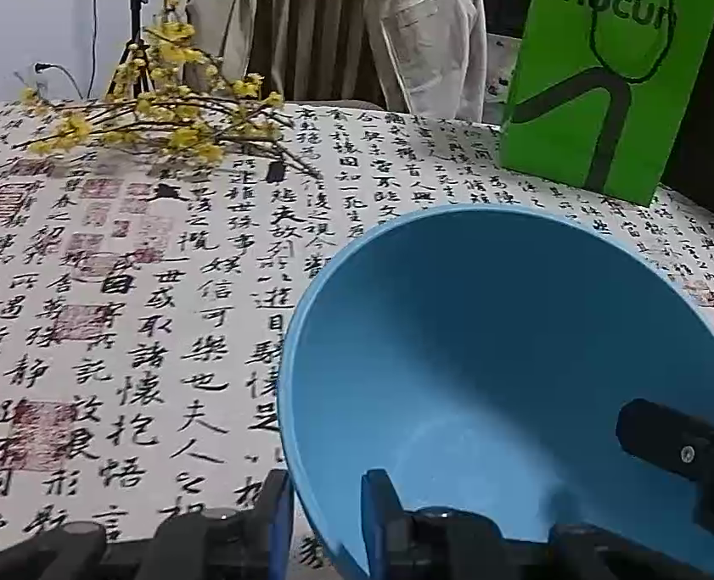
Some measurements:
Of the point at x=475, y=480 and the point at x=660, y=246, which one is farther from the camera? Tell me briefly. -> The point at x=660, y=246 is deeper.
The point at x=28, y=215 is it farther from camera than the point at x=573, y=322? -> Yes
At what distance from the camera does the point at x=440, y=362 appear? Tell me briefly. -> About 23.2 centimeters.
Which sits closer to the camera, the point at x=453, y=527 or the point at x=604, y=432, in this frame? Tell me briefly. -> The closer one is the point at x=453, y=527.
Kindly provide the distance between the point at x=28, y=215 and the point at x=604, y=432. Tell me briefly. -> 46.8 centimeters or so.
